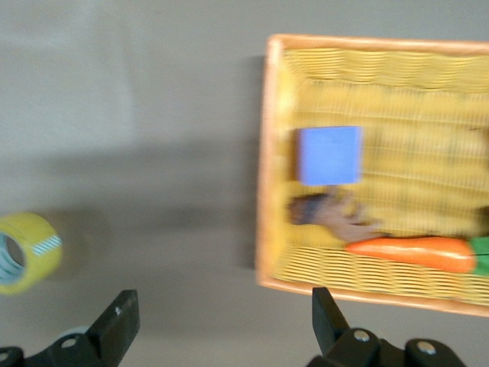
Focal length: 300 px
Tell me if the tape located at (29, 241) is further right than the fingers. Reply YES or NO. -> NO
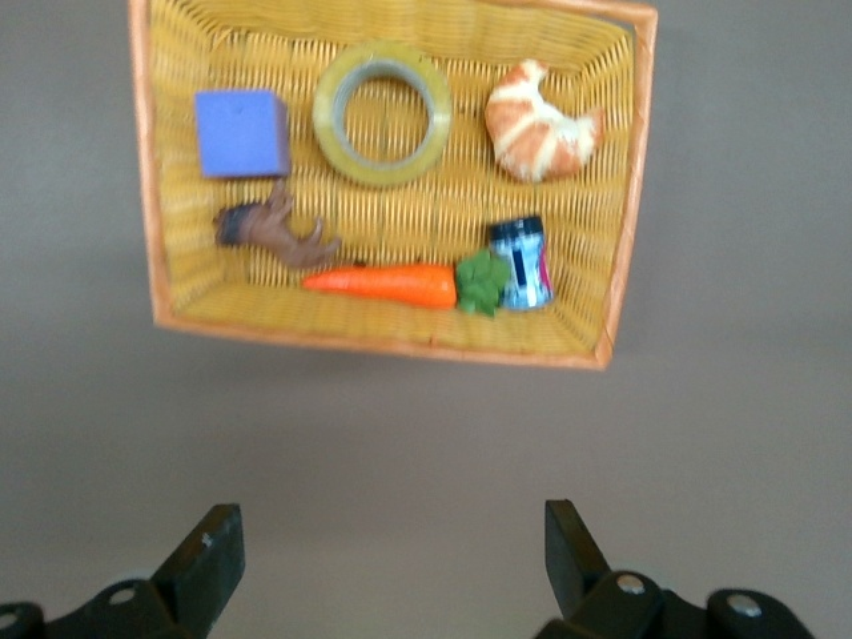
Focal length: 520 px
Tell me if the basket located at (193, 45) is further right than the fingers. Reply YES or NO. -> NO
